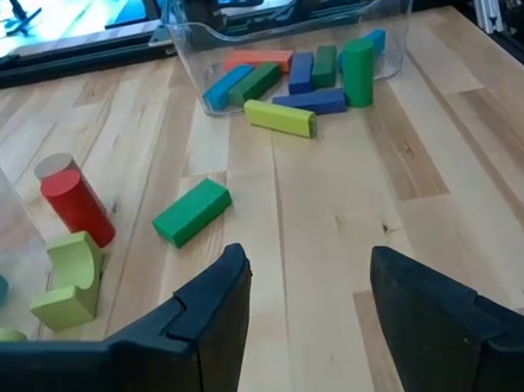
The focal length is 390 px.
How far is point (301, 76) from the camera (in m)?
0.418
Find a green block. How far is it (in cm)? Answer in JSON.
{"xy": [203, 203], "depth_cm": 31.0}
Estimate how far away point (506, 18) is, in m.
0.551
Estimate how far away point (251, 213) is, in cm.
31.2
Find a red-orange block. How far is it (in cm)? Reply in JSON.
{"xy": [251, 57], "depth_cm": 39.3}
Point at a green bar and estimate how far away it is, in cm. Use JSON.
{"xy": [325, 64], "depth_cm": 42.3}
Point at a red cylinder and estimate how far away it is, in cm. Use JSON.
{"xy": [65, 190], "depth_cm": 27.6}
